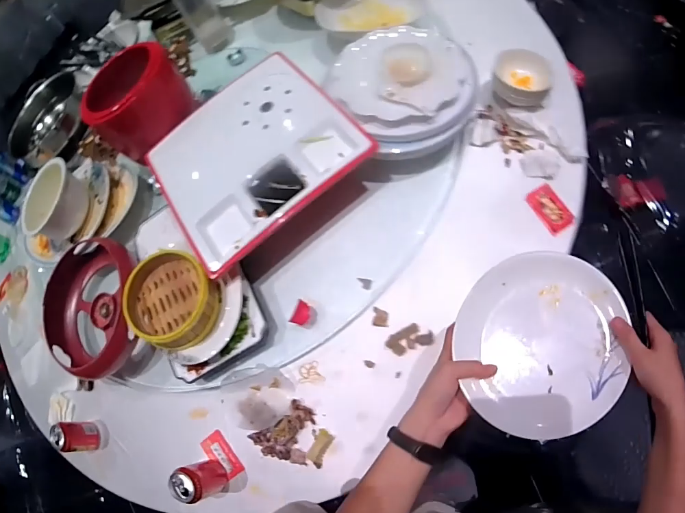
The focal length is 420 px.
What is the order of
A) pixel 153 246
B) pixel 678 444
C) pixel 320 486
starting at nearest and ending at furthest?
pixel 678 444 < pixel 320 486 < pixel 153 246

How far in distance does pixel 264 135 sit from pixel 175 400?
52.5cm

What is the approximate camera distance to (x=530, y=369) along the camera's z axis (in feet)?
1.355

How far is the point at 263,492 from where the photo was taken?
0.678 m

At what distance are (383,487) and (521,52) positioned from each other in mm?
809

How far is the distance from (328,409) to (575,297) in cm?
45.0

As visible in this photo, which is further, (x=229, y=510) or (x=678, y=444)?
(x=229, y=510)

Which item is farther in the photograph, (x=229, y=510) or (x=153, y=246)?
(x=153, y=246)

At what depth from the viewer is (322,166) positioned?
685 millimetres

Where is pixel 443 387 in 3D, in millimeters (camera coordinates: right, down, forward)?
(107, 141, 427)

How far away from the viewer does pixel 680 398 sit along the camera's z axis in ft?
1.004

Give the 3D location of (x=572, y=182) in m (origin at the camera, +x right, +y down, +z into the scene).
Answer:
(0.434, -0.149, 0.712)

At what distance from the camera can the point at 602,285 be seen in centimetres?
41.0

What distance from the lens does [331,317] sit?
73.0 centimetres

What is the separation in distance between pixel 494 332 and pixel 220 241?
0.456 metres

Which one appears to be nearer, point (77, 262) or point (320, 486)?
point (320, 486)

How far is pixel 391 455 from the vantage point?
419 millimetres

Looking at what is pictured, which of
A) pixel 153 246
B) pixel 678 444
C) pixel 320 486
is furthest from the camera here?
pixel 153 246

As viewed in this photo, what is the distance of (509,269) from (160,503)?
2.674 ft

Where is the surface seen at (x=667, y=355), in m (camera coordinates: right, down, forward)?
(0.337, 0.101, 0.334)

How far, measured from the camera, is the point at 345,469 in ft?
2.198

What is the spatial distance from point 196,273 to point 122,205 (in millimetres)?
325

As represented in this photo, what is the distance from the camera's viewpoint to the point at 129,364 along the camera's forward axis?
30.52 inches
